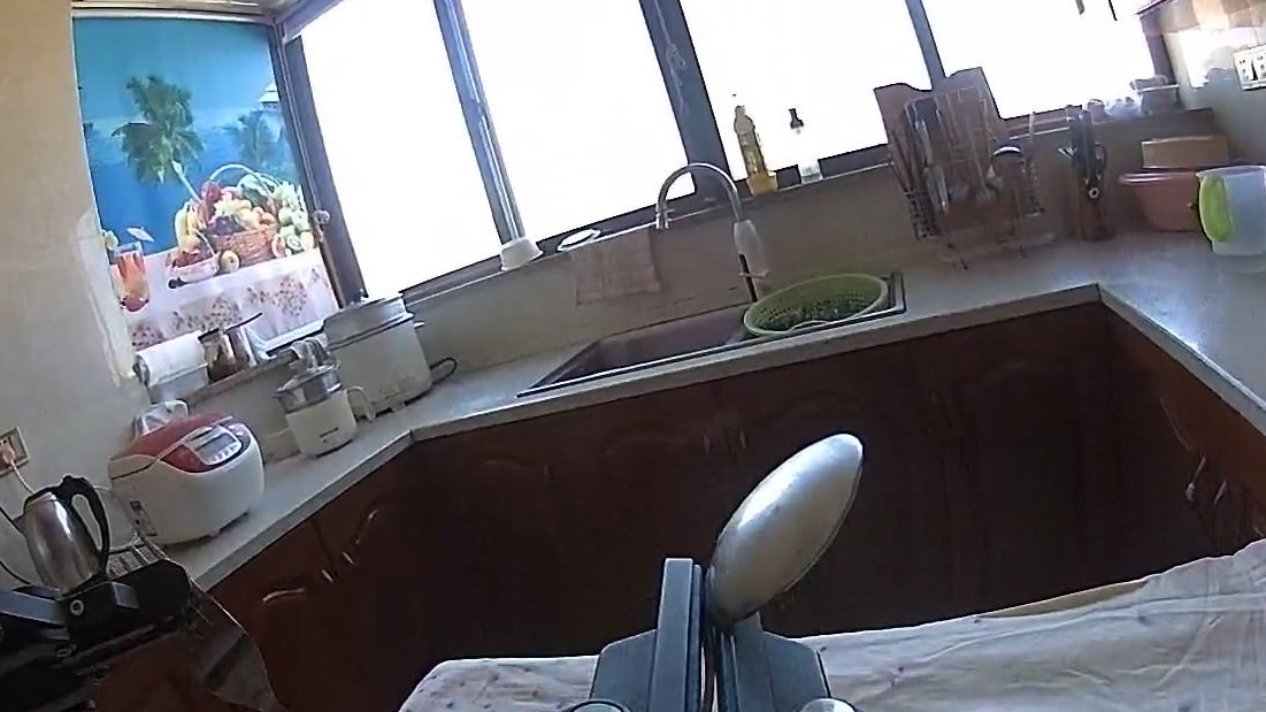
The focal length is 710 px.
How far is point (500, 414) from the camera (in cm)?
144.1
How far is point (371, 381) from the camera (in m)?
1.765
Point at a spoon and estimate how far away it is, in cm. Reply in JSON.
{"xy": [793, 513], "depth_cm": 10.4}
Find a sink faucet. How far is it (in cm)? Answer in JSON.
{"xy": [749, 243], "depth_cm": 161.8}
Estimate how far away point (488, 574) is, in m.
1.601
